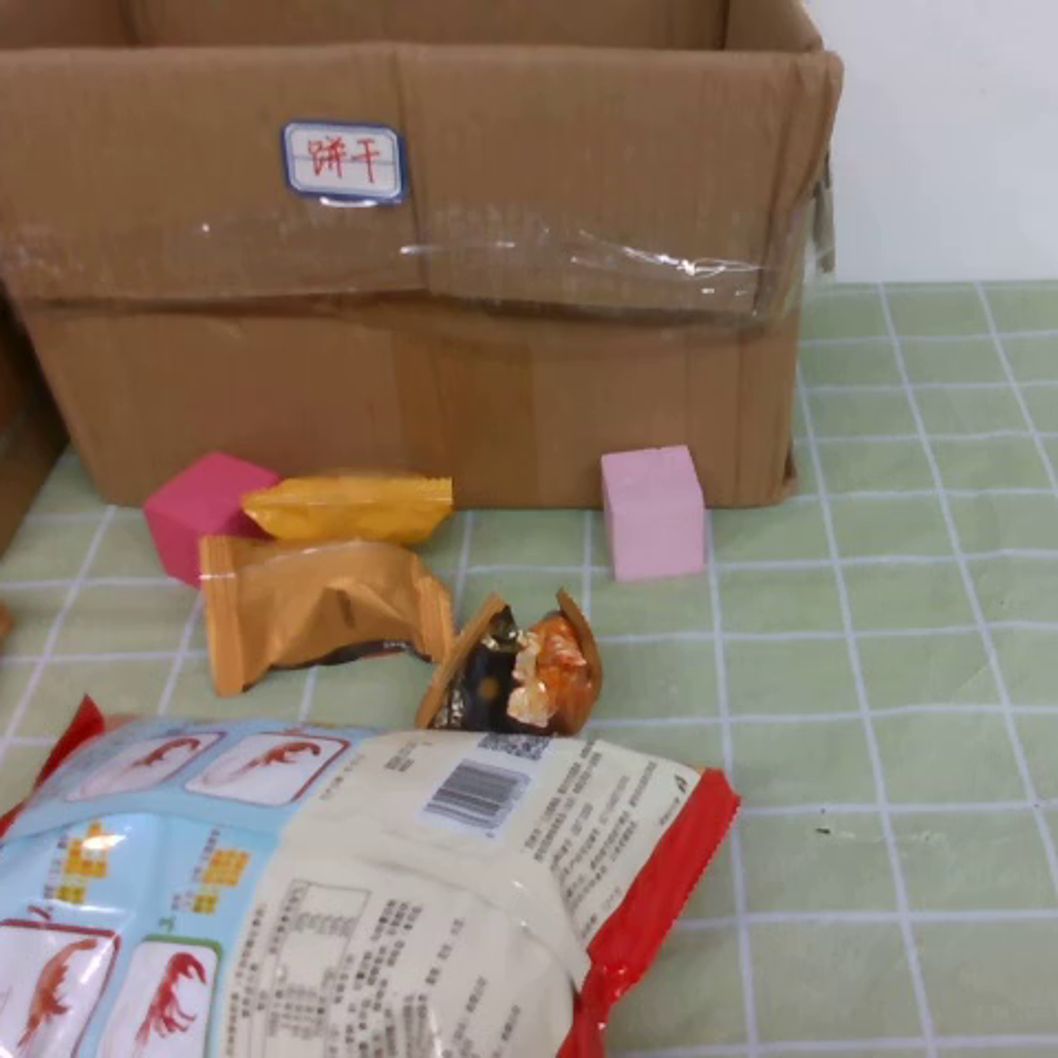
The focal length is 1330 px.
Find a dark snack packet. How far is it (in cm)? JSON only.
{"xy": [514, 682], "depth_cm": 44.7}
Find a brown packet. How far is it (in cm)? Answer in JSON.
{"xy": [285, 605], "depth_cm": 47.8}
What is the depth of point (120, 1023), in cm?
30.7
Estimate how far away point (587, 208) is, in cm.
45.6
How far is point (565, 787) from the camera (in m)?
0.361
